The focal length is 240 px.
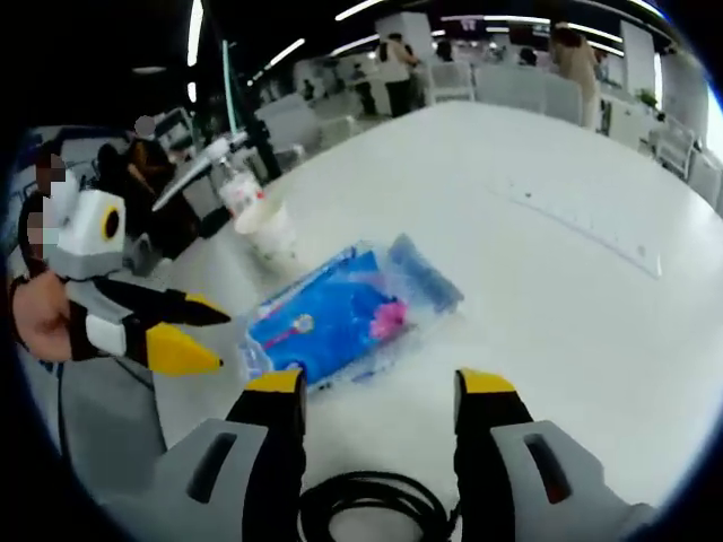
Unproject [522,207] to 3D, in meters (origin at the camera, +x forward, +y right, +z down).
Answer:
(0.266, 0.200, -0.078)

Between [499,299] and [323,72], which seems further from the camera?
[323,72]

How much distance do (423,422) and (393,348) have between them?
6.4 cm

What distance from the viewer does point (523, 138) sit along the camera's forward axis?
41.7 cm

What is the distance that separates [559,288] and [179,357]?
0.31 m

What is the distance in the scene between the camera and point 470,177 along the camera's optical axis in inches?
13.27

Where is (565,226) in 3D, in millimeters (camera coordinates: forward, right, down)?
(225, 243, -49)

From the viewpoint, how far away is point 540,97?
51.69 inches

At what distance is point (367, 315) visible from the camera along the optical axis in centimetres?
19.4

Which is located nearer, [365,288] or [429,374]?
[429,374]

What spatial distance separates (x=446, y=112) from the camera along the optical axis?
0.65 meters

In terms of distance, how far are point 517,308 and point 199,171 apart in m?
0.58

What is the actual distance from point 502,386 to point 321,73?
174.49 inches

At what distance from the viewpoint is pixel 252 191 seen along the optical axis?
0.27 m

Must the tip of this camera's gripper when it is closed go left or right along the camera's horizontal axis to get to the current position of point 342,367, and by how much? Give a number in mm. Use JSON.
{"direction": "left", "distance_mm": 34}

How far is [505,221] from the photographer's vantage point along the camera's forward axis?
10.09 inches

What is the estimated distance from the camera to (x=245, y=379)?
19.8 cm

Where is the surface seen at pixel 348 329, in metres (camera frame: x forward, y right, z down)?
(0.191, -0.019, 0.052)

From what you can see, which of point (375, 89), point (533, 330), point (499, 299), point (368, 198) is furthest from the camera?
point (375, 89)

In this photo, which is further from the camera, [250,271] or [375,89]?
[375,89]

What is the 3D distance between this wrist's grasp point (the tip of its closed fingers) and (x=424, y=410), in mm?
62

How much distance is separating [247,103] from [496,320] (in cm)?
70.1

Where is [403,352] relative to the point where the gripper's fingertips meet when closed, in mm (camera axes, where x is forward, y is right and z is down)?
(56, 15, 15)

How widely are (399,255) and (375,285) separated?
44mm

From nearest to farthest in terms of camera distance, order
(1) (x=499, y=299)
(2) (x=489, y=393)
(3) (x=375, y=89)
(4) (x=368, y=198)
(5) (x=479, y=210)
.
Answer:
(2) (x=489, y=393), (1) (x=499, y=299), (5) (x=479, y=210), (4) (x=368, y=198), (3) (x=375, y=89)

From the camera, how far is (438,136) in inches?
19.40

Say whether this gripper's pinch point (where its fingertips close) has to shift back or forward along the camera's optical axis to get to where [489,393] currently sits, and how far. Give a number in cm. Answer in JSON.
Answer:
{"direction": "back", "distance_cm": 5.7}
